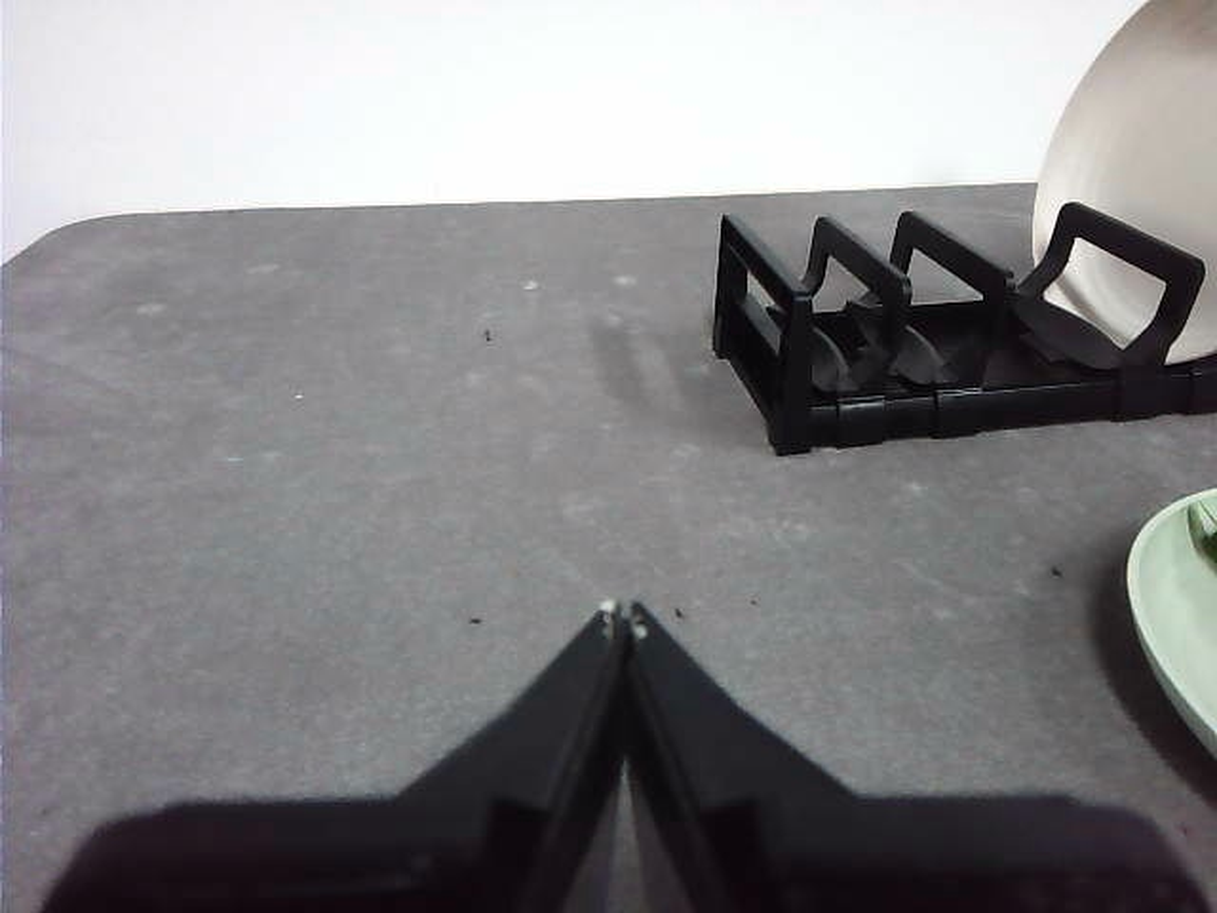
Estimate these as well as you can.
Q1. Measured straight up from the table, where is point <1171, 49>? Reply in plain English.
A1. Relative to the table, the height of point <1171, 49> is 153 mm.

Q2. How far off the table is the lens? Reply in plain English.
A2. The lens's height over the table is 217 mm.

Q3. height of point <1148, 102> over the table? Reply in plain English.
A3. Point <1148, 102> is 126 mm above the table.

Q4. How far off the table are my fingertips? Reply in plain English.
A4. The tool tip's height over the table is 123 mm.

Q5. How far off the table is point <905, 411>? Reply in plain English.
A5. Measured up from the table, point <905, 411> is at 15 mm.

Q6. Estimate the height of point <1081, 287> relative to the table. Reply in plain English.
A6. Relative to the table, the height of point <1081, 287> is 36 mm.

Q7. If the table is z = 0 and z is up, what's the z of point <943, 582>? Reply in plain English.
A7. Measured up from the table, point <943, 582> is at 0 mm.

